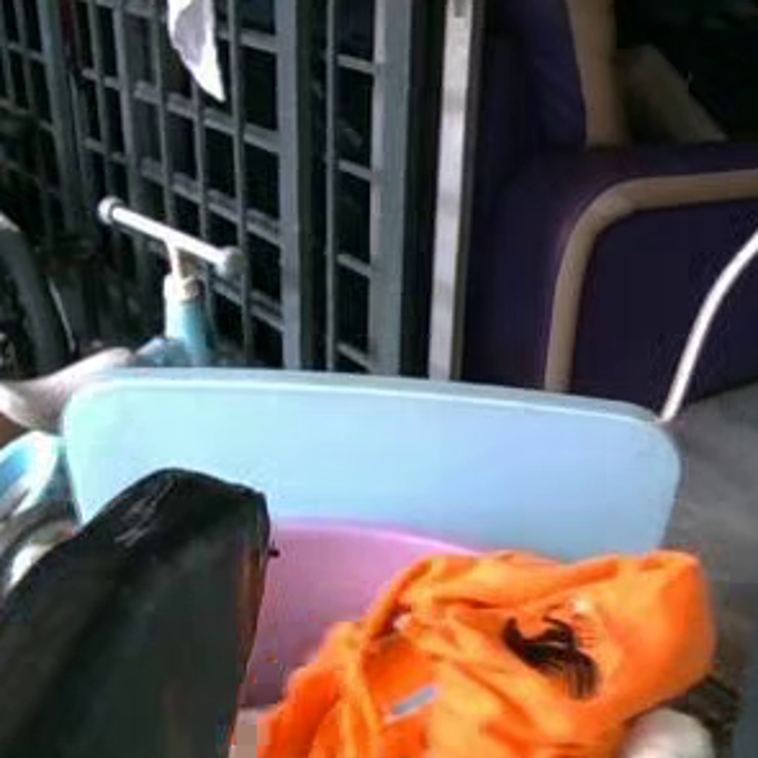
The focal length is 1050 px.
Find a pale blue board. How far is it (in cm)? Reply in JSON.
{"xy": [463, 463], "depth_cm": 61.1}
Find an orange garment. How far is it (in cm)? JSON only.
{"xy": [440, 746], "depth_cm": 42.7}
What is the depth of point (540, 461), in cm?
60.9
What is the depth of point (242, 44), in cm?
140.6
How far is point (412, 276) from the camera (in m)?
1.366
